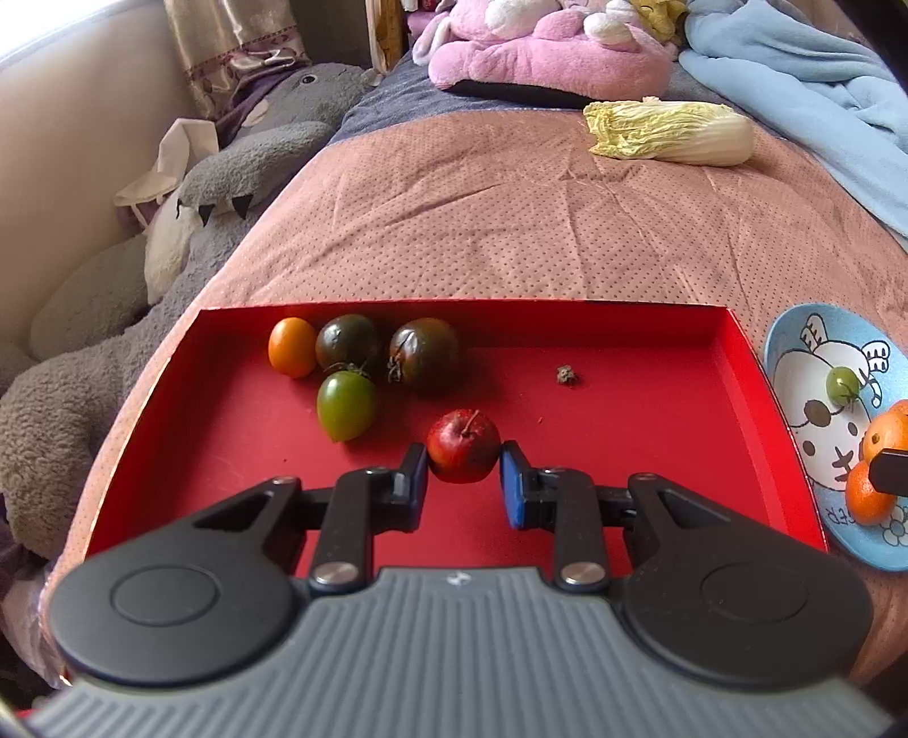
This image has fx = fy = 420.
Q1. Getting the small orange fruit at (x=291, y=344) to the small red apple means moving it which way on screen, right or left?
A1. right

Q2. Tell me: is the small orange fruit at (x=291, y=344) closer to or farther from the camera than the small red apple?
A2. farther

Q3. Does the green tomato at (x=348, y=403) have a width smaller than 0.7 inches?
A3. no

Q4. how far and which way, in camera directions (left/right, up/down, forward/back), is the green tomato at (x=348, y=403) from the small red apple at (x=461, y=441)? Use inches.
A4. left 2.1 inches, then up 0.2 inches, then forward 2.0 inches

